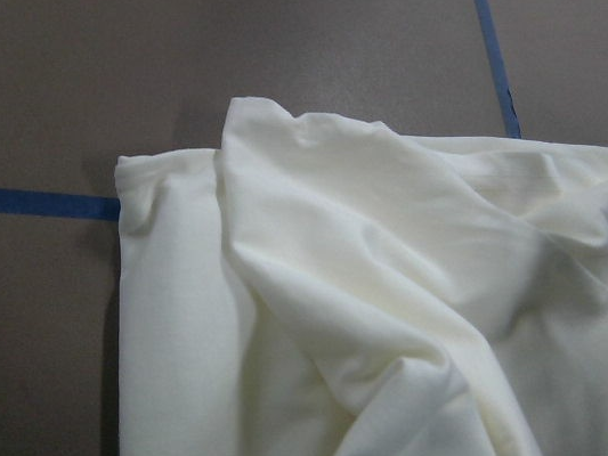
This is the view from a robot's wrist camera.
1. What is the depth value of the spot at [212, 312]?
Roughly 19.5 cm from the viewpoint.
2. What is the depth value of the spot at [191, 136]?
Roughly 23.9 cm from the viewpoint.
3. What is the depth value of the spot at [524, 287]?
Roughly 24.4 cm from the viewpoint.
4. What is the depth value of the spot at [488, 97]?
Roughly 30.5 cm from the viewpoint.
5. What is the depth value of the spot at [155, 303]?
Roughly 19.2 cm from the viewpoint.
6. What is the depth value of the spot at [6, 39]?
Roughly 23.2 cm from the viewpoint.
